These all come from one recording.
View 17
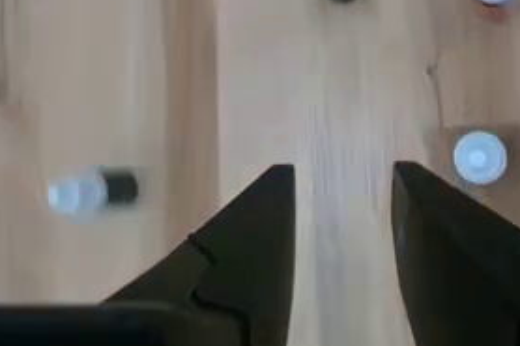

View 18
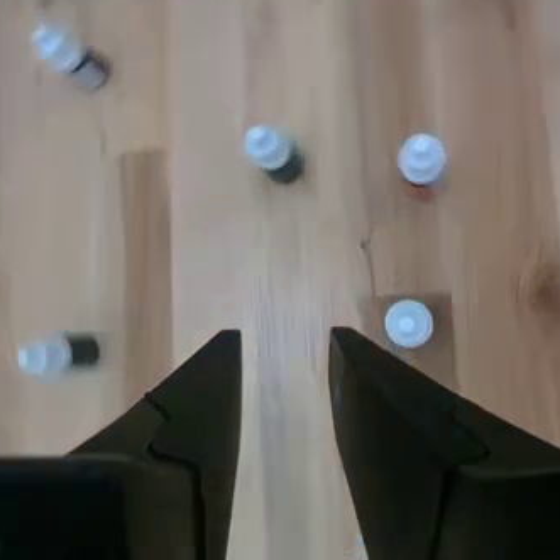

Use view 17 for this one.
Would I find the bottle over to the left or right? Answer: right
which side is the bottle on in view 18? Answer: right
